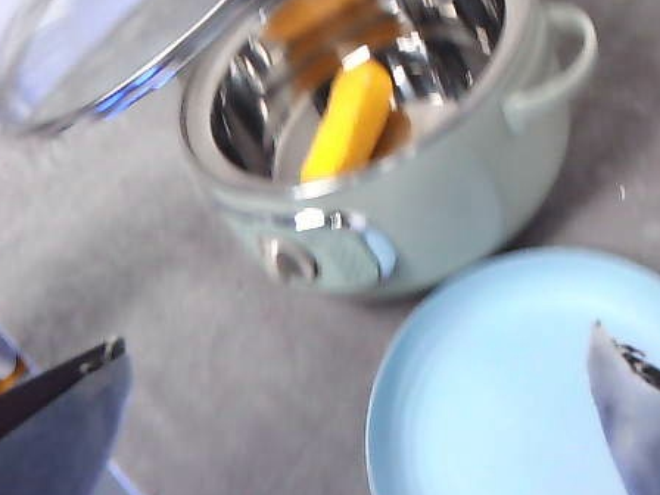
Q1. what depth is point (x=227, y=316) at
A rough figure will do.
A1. 0.51 meters.

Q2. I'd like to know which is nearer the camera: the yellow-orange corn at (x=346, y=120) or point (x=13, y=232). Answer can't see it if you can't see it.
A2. The yellow-orange corn at (x=346, y=120).

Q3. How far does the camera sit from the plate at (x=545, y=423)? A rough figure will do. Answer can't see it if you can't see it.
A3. 0.36 meters.

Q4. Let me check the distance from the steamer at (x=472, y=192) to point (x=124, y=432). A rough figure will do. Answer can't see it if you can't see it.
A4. 0.31 meters.

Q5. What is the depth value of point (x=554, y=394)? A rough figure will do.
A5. 0.37 meters.

